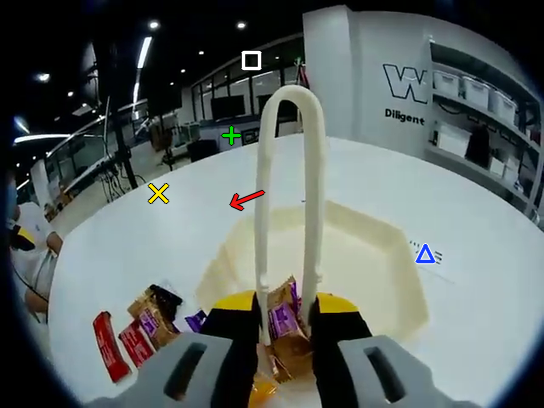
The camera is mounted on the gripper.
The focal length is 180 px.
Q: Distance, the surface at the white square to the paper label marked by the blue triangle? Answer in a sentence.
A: The actual distance between the surface at the white square and the paper label marked by the blue triangle is close to 4534 millimeters.
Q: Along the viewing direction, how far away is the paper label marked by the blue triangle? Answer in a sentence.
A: The image puts the paper label marked by the blue triangle at a depth of 182 millimeters.
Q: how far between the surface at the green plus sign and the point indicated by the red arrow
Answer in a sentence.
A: The distance of the surface at the green plus sign from the point indicated by the red arrow is about 1983 millimeters.
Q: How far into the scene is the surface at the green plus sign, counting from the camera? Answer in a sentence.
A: In this image, the depth of the surface at the green plus sign is roughly 1985 millimeters.
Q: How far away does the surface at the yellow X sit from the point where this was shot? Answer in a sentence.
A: The range from the camera to the surface at the yellow X is 384 millimeters.
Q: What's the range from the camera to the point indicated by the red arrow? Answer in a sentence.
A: The image puts the point indicated by the red arrow at a depth of 310 millimeters.
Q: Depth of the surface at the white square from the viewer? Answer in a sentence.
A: The surface at the white square sits 2940 millimeters from the camera.
